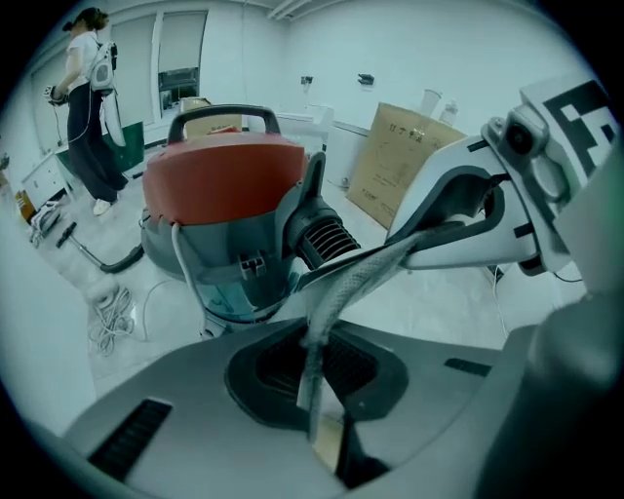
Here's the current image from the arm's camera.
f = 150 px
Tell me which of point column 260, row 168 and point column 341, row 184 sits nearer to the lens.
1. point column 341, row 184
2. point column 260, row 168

2.

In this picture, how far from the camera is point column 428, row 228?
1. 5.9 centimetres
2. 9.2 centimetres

2.

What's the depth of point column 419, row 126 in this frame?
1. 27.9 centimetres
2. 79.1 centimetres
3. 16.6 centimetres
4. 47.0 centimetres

4.

